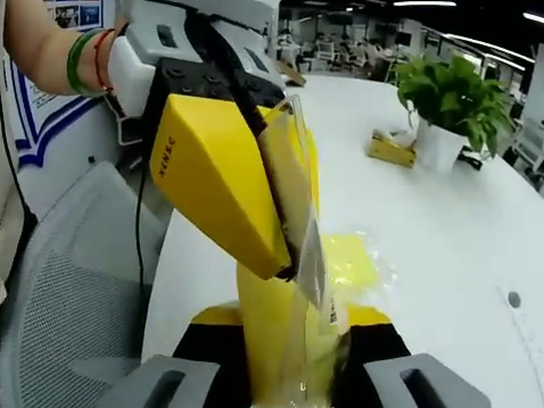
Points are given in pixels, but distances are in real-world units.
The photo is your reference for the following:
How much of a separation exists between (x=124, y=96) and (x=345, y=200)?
442mm

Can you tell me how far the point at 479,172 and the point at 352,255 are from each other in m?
0.649

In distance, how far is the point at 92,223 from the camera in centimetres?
26.4

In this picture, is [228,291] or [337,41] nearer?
[228,291]

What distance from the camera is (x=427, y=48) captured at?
3642 millimetres

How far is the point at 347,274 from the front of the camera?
283 mm

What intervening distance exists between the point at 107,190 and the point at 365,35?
6.099 metres

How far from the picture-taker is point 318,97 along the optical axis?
3.438 feet

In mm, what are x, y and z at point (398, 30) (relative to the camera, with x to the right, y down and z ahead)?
(2776, -3946, 3792)

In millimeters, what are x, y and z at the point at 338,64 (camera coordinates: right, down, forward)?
(1541, -3363, 4902)

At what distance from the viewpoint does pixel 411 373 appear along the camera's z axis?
4.9 centimetres

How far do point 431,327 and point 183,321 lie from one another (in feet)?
1.106

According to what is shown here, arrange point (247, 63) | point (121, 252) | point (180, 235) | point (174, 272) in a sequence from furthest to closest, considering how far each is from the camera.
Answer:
point (180, 235) → point (174, 272) → point (121, 252) → point (247, 63)

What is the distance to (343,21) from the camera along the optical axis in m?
4.300

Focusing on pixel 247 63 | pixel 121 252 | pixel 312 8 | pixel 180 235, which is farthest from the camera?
pixel 312 8

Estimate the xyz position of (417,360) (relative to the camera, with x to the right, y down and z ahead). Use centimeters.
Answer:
(4.3, 4.9, 5.2)

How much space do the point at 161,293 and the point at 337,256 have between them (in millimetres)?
255

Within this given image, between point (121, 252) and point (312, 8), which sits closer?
point (121, 252)

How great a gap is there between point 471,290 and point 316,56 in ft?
19.947

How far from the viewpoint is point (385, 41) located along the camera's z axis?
4.145 metres

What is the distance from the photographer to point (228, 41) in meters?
0.091

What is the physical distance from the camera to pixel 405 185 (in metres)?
0.500

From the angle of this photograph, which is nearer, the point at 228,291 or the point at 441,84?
the point at 228,291
